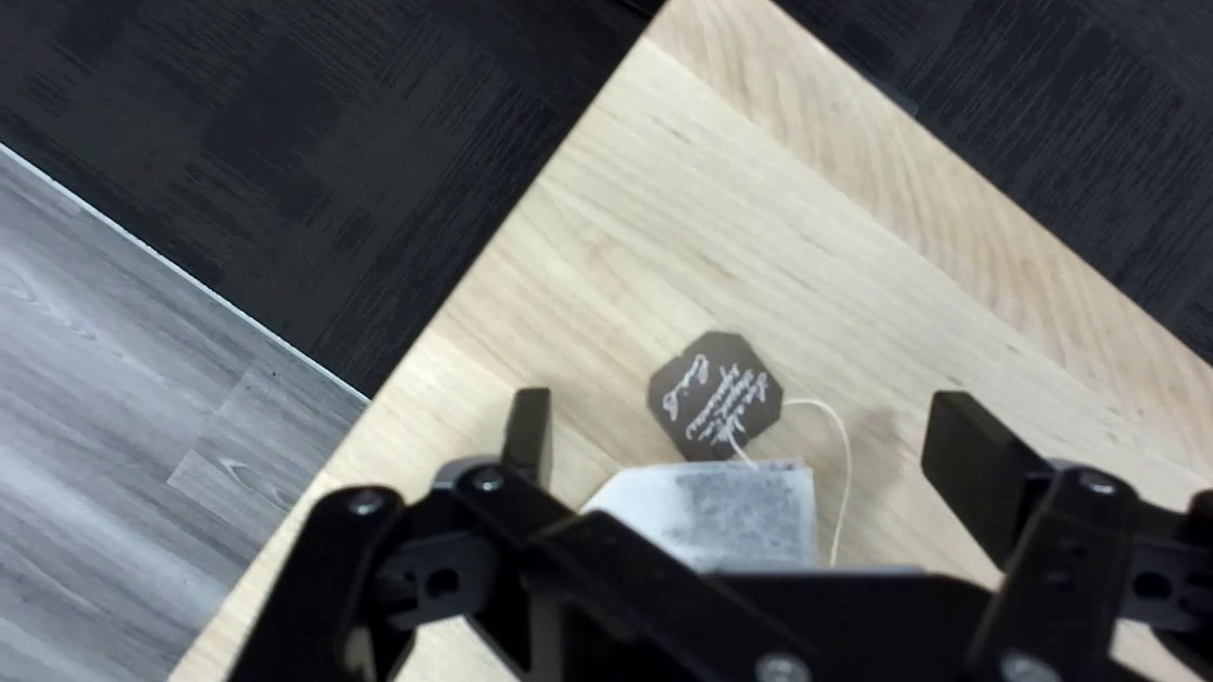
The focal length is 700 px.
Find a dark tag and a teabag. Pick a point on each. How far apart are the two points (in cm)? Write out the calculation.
Dark tag: at (714, 389), depth ≈ 16.6 cm
Teabag: at (726, 512), depth ≈ 16.2 cm
Gap across the image ≈ 2.9 cm
Depth gap = 16.6 - 16.2 = 0.4 cm
Total distance = sqrt(gap across the image^2 + depth gap^2) = sqrt(2.9^2 + 0.4^2) = 2.9 cm
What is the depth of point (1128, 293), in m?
1.11
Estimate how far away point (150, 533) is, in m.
1.00
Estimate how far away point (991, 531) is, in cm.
13.4
